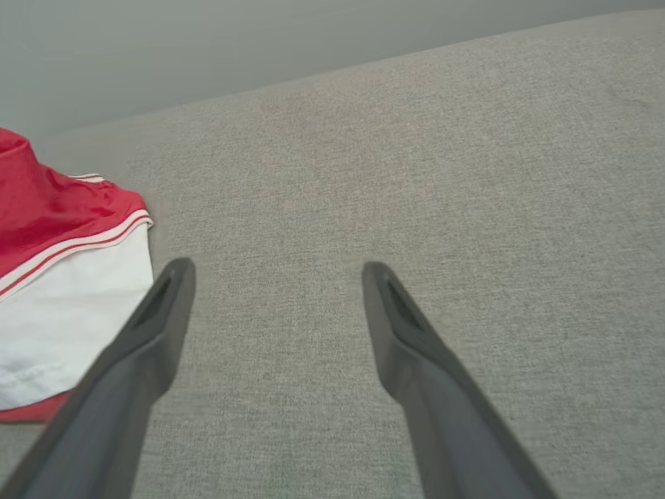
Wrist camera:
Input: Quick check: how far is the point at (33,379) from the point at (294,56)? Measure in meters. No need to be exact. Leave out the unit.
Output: 0.53
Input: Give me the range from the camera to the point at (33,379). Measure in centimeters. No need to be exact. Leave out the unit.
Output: 20
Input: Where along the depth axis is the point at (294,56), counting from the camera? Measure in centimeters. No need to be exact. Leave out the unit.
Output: 58
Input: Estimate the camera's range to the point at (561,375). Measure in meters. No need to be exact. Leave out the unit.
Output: 0.19
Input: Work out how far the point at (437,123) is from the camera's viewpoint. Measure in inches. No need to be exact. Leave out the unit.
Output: 12
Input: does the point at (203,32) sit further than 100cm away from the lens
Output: no
